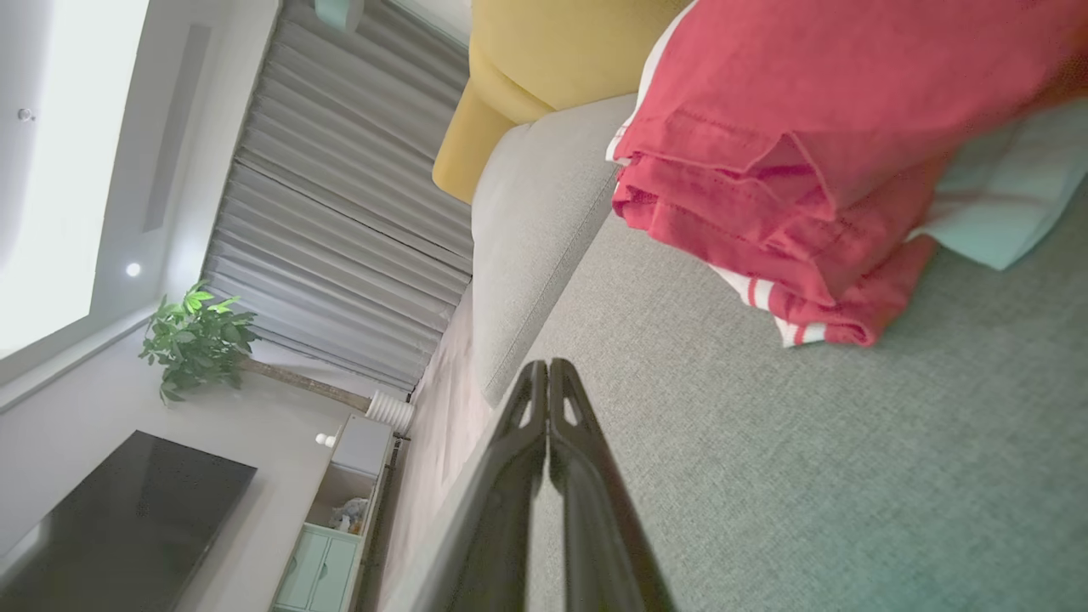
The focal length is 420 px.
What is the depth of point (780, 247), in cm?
12.2
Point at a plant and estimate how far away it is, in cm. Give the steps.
Location: (199, 339)
Edge pixels: (176, 402), (215, 296)
Apparent size = √((215 - 176)² + (402 - 296)²) = 113 px
Actual size ≈ 78.4 cm
Depth = focal length · actual size / apparent size = 420 · 78.4 / 113 = 291.4 cm
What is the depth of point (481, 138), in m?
2.60
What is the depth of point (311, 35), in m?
2.90
